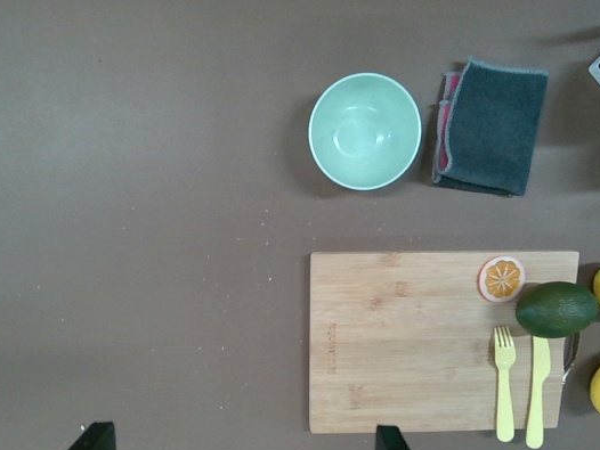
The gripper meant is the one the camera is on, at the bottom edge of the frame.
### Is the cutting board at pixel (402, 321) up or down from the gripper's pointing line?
down

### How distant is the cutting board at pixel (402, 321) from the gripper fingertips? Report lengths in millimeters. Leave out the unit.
414

